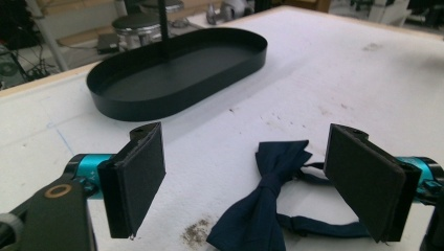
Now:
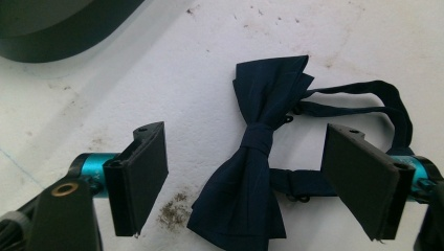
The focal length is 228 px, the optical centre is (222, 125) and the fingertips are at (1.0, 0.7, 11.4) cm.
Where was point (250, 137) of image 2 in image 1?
[265, 181]
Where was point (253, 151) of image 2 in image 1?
[266, 189]
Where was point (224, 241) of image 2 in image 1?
out of view
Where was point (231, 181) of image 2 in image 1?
[246, 208]
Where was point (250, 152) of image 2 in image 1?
[264, 190]
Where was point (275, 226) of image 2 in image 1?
[278, 245]
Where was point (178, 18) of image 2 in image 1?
[223, 112]
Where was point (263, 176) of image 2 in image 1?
[271, 207]
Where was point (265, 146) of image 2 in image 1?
[275, 189]
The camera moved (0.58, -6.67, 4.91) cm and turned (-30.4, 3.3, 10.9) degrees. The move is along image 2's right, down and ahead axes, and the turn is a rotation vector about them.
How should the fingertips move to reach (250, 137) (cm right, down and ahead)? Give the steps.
In image 1: (265, 181)
Lens distortion: small
Without the rotation = (265, 181) rotated by (30.4, -3.3, -10.9) degrees = (250, 50)
Parallax in y = 50 - 137 = -87 px
Pixels from centre = 50 - 125 = -75 px
Depth = (focal length * move down - pixels from centre * move ahead) / parallax = (228 * (-6.67) - (-75) * 4.91) / (-87) = (-1520.76 - (-368.25)) / (-87) = -1152.51 / (-87) = 13.2 cm
Right of the camera = (x - centre x) * depth / focal length = (250 - 222) * 13.2 / 228 = 1.6 cm
Down from the camera = (y - centre y) * depth / focal length = (137 - 125) * 13.2 / 228 = 0.7 cm
From the fingertips = (right, down, depth) - fingertips = (1.6, 0.7, 13.2) - (1.0, 0.7, 11.4) = (0.6, 0.0, 1.8) cm
Would closing now pinch that exact spot? no
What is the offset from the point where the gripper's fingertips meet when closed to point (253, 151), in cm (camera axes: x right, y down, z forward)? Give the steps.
In image 1: (266, 189)
Lens distortion: small
Without the rotation = (266, 189) rotated by (30.4, -3.3, -10.9) degrees = (252, 57)
Parallax in y = 57 - 151 = -94 px
Pixels from centre = 57 - 125 = -68 px
Depth = (focal length * move down - pixels from centre * move ahead) / parallax = (228 * (-6.67) - (-68) * 4.91) / (-94) = (-1520.76 - (-333.88)) / (-94) = -1186.88 / (-94) = 12.6 cm
Right of the camera = (x - centre x) * depth / focal length = (253 - 222) * 12.6 / 228 = 1.7 cm
Down from the camera = (y - centre y) * depth / focal length = (151 - 125) * 12.6 / 228 = 1.4 cm
From the fingertips = (right, down, depth) - fingertips = (1.7, 1.4, 12.6) - (1.0, 0.7, 11.4) = (0.7, 0.7, 1.2) cm
Would closing now pinch that exact spot? maybe
